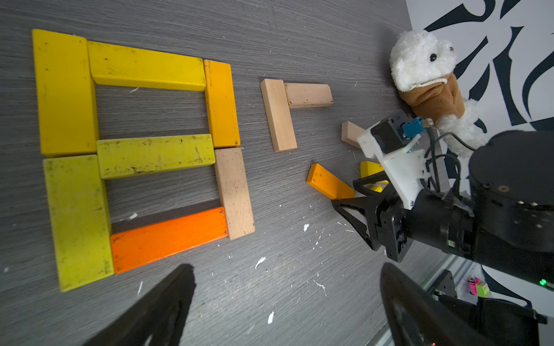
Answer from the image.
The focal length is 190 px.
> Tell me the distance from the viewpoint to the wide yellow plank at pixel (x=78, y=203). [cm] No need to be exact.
Maybe 14cm.
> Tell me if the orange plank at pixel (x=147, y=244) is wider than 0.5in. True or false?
true
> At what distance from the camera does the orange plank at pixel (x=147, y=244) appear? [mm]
Around 162mm.
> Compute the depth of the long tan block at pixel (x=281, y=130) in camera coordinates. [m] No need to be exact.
0.25m.
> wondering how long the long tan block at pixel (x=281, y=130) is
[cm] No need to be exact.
My estimate is 9cm.
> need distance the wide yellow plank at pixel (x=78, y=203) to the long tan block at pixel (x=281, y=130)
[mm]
My estimate is 198mm.
